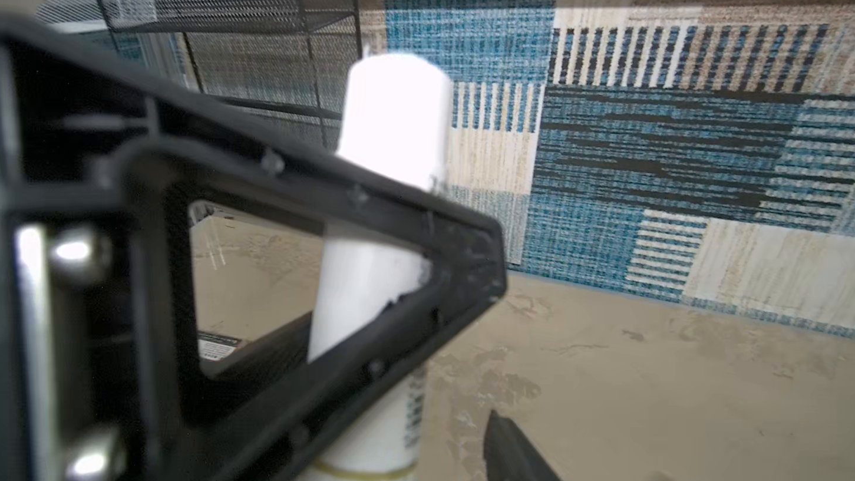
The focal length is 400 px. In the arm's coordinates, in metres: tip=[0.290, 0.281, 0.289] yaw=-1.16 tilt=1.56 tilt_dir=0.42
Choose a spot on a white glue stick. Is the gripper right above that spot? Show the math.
White glue stick: pixel (388, 147)
Where the gripper would land: (374, 447)
Offset right in the image: about 0.007 m
Offset up in the image: about 0.013 m
Image right, in the arm's axes = (cos(yaw), sin(yaw)) = (cos(-1.16), sin(-1.16)) = (0.399, -0.917)
Image up, in the arm's axes = (-sin(yaw), cos(yaw)) = (0.917, 0.399)
Move = offset right * image right + offset up * image up = 0.007 * (0.399, -0.917) + 0.013 * (0.917, 0.399) = (0.015, -0.001) m
Target = tip + move = (0.290, 0.281) + (0.015, -0.001) = (0.305, 0.280) m
Length of the move = sqrt(0.015^2 + (-0.001)^2) = 0.015 m
Lined up (within 0.02 m)? 0.015 < 0.02, so yes
